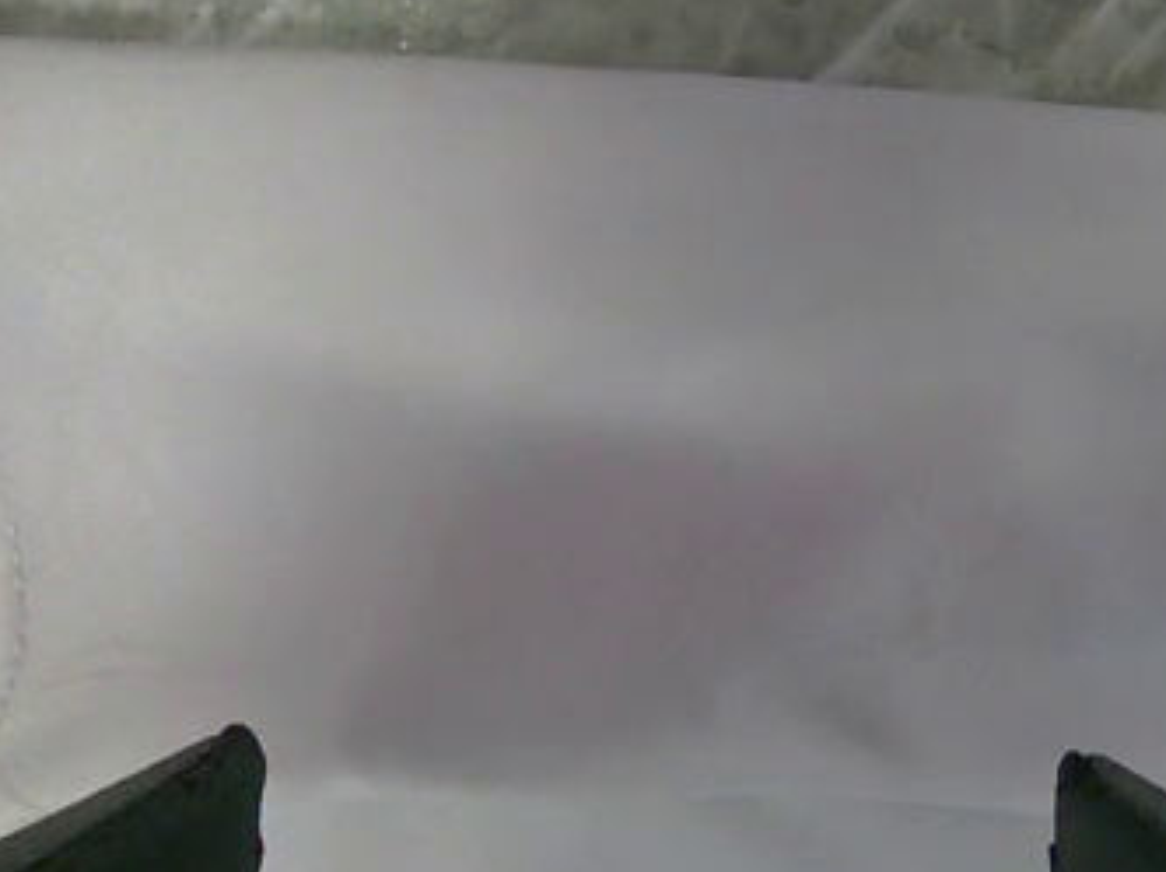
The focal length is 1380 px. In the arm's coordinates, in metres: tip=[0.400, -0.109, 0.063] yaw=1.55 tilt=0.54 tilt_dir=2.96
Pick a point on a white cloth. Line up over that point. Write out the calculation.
White cloth: pixel (663, 485)
Going straight down, the gripper lands at: (637, 616)
Offset right in the picture ≈ 0.005 m
Offset up in the picture ≈ 0.020 m
Picture right, in the arm's axes = (cos(yaw), sin(yaw)) = (cos(1.55), sin(1.55)) = (0.021, 1.000)
Picture up, in the arm's axes = (-sin(yaw), cos(yaw)) = (-1.000, 0.021)
Move = offset right × picture right + offset up × picture up = 0.005 × (0.021, 1.000) + 0.020 × (-1.000, 0.021) = (-0.020, 0.005) m
New position = tip + move = (0.400, -0.109) + (-0.020, 0.005) = (0.380, -0.104) m
Distance to move = √((-0.020)² + 0.005²) = 0.021 m
Lined up to begin with (within 0.02 m)? 0.021 ≥ 0.02, so no
